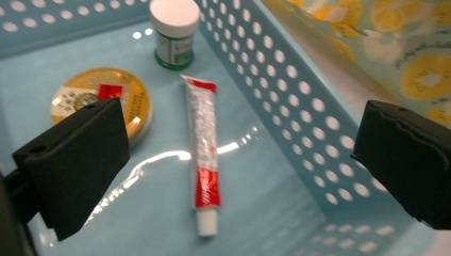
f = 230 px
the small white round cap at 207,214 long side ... 1.8 cm
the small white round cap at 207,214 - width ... 1.3 cm
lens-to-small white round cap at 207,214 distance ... 16.3 cm
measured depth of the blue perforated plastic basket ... 19.0 cm
